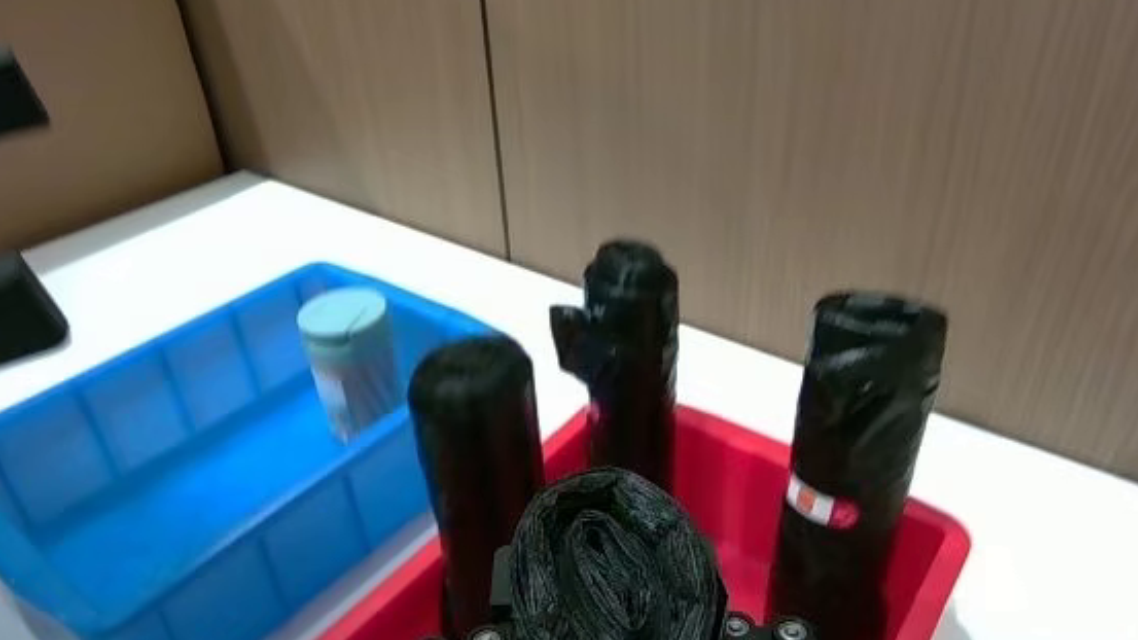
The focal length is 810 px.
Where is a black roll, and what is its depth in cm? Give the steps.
Position in the image: (620, 597)
Edges: (512, 610), (725, 592)
Apparent span = √((725 − 512)² + (610 − 592)²) = 214 px
Physical span ≈ 3.6 cm
Depth = focal length × physical span ÷ apparent span = 810 × 3.6 ÷ 214 = 13.6 cm
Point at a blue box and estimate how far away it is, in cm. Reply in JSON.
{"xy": [171, 499], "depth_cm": 44.5}
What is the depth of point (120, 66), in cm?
74.4
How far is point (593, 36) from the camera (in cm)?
51.8
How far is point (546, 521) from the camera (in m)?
0.144
